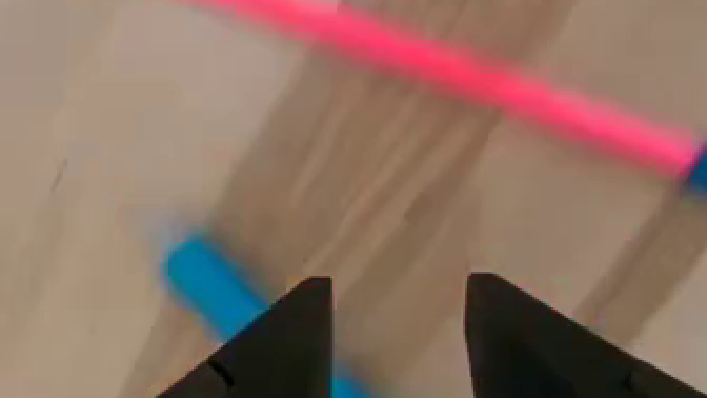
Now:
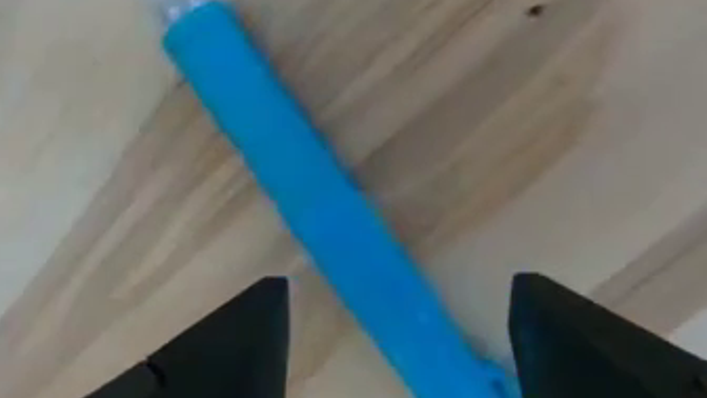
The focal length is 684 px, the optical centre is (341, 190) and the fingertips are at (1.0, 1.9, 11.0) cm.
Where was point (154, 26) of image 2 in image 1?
[155, 261]
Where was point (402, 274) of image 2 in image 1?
out of view
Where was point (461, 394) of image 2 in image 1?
out of view
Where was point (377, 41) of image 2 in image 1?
[308, 246]
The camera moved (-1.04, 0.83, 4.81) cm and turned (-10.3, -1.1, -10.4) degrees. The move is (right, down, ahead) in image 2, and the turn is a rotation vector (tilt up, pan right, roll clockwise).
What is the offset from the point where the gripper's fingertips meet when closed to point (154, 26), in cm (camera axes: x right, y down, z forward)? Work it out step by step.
Match in image 1: (155, 261)
Lens distortion: small
Corrected for the turn = (155, 261) rotated by (10.3, 1.1, 10.4) degrees = (170, 105)
Parallax in y = 105 - 26 = 79 px
Pixels from centre = 105 - 190 = -85 px
Depth = (focal length · move down - pixels from centre · move ahead) / parallax = (684 · 0.83 - (-85) · 4.81) / 79 = (567.72 - (-408.85)) / 79 = 976.57 / 79 = 12.4 cm
Right of the camera = (x - centre x) · depth / focal length = (154 - 341) · 12.4 / 684 = -3.4 cm
Down from the camera = (y - centre y) · depth / focal length = (26 - 190) · 12.4 / 684 = -3.0 cm
From the fingertips = (right, down, depth) - fingertips = (-3.4, -3.0, 12.4) - (1.0, 1.9, 11.0) = (-4.4, -4.9, 1.4) cm
Between the fingers? no
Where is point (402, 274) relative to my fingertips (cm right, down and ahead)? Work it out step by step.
Match in image 1: out of view, so can't triangulate
Estimated depth ≈ 12.5 cm
Right of the camera = (x - centre x) · depth / focal length = (402 - 341) · 12.5 / 684 = 1.1 cm
Down from the camera = (y - centre y) · depth / focal length = (274 - 190) · 12.5 / 684 = 1.5 cm
From the fingertips = (right, down, depth) - fingertips = (1.1, 1.5, 12.5) - (1.0, 1.9, 11.0) = (0.1, -0.4, 1.5) cm
Between the fingers? no
